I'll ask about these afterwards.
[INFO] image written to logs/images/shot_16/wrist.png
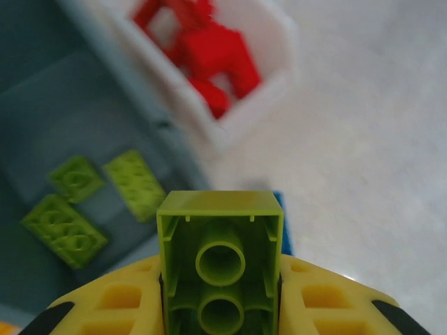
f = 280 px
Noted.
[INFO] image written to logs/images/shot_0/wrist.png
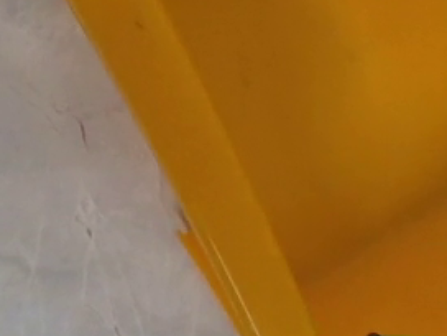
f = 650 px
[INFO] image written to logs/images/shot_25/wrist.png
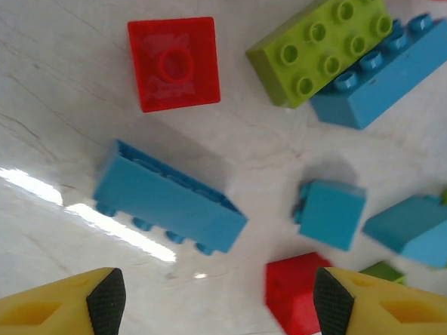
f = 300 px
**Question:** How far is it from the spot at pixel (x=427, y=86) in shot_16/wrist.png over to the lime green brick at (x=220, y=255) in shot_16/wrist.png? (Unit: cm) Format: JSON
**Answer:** {"result_cm": 38.4}

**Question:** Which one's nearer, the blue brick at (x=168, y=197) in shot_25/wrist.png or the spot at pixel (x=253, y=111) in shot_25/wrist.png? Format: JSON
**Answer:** {"result": "blue brick at (x=168, y=197) in shot_25/wrist.png"}

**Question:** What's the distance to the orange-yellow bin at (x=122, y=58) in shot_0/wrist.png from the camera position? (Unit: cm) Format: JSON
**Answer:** {"result_cm": 8.0}

